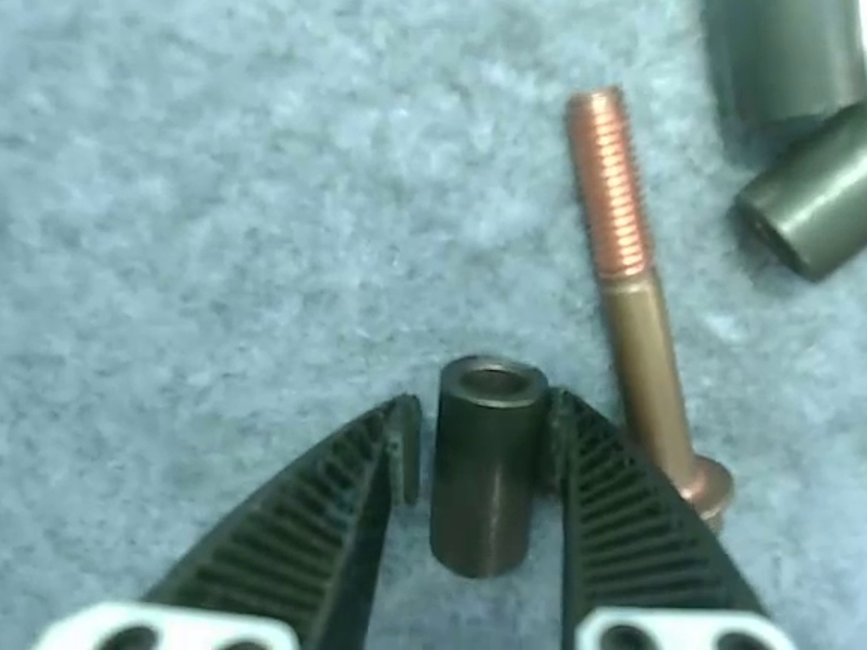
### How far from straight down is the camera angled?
around 24°

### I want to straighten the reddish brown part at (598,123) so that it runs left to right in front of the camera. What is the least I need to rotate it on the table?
around 75°

